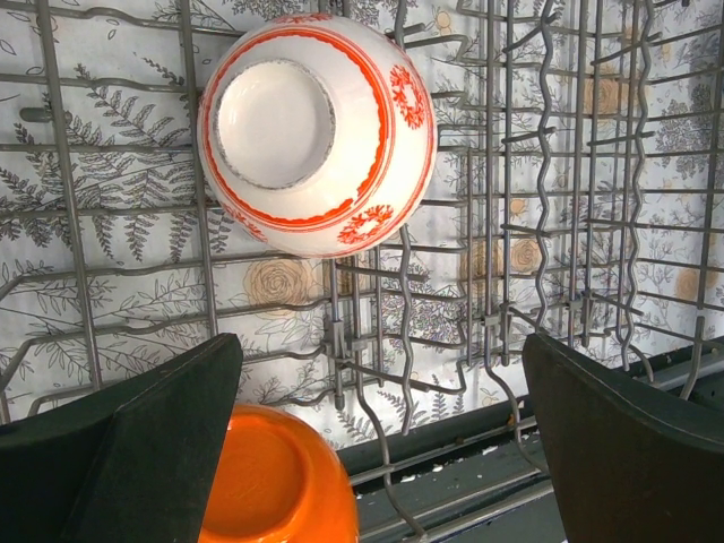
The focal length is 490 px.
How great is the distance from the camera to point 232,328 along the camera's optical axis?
27.5 centimetres

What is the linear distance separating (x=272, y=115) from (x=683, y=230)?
378 millimetres

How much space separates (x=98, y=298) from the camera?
0.805 ft

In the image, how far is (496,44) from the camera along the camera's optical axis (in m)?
0.321

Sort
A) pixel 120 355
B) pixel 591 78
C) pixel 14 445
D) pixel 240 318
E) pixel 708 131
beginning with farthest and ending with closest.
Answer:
pixel 708 131, pixel 591 78, pixel 240 318, pixel 120 355, pixel 14 445

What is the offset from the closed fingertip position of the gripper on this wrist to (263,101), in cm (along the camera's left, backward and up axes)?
(4.3, -3.4, 8.3)

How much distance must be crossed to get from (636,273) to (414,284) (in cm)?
23.3

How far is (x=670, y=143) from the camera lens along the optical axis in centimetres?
41.4

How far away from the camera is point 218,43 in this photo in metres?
0.251

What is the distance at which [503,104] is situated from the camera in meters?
0.331

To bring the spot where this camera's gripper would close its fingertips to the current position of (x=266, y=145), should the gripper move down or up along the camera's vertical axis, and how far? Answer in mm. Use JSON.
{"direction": "up", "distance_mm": 68}

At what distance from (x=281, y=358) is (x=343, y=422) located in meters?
0.066

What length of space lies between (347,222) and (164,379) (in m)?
0.117

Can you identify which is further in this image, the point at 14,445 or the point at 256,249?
the point at 256,249

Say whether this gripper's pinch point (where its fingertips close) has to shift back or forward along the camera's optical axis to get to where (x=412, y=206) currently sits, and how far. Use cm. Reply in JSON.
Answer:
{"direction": "forward", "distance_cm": 7.5}

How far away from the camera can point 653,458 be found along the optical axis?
7.5 centimetres

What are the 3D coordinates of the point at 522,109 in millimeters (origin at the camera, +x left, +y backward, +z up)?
(-112, -334, 113)

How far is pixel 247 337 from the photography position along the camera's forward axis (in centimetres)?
27.9

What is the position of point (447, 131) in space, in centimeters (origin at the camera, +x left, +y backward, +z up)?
(-5.6, -31.5, 9.1)

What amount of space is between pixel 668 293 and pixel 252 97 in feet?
1.418

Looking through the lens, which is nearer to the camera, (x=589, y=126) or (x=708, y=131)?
(x=589, y=126)

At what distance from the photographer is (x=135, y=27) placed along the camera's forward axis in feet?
0.771

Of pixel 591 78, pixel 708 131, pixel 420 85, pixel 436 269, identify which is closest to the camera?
pixel 420 85

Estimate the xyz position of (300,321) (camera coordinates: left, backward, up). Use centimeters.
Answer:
(3.6, -29.1, -3.0)

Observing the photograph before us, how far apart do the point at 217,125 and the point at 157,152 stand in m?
0.072

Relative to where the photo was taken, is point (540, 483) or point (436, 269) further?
point (540, 483)

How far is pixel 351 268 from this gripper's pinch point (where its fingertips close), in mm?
144
